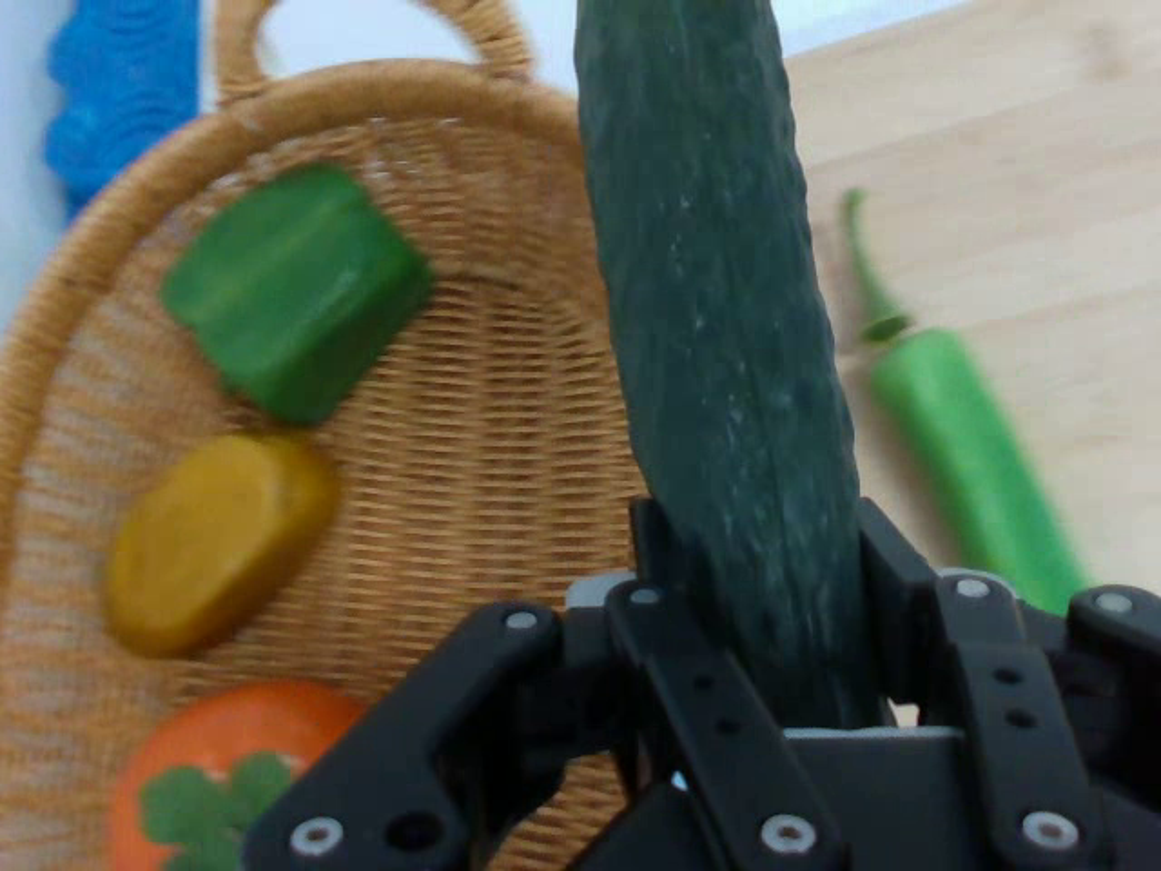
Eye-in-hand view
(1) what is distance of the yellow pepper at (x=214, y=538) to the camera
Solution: Approx. 0.346 meters
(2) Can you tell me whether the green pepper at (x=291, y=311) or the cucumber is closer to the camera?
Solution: The cucumber
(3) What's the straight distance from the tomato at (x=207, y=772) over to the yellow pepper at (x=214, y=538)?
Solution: Approx. 0.070 meters
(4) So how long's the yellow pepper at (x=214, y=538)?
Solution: Approx. 0.086 meters
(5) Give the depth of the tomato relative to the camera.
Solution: Approx. 0.323 meters
